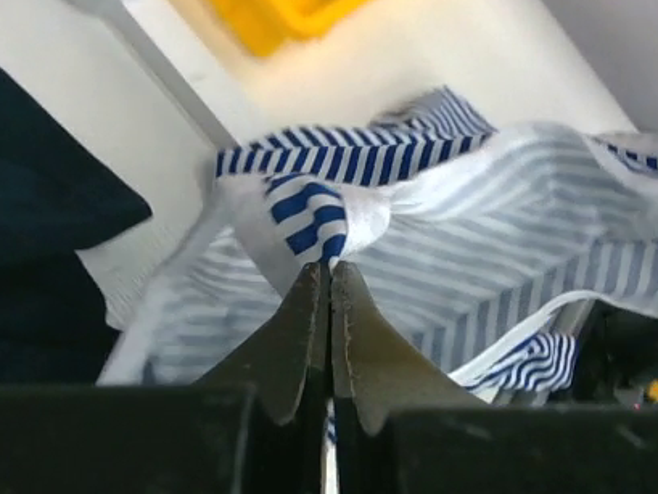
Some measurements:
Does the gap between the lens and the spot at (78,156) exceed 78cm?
No
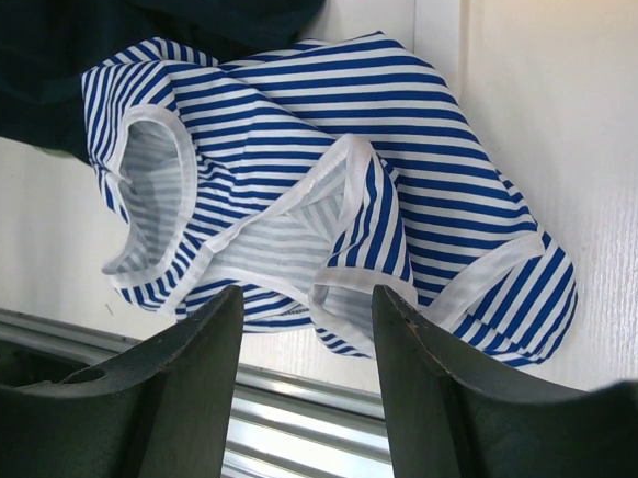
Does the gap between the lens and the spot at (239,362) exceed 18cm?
Yes
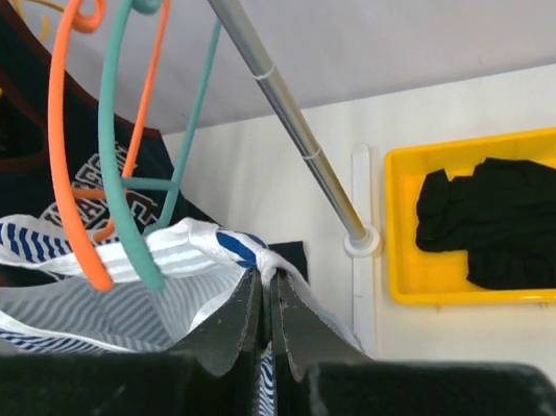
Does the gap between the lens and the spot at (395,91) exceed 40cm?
Yes
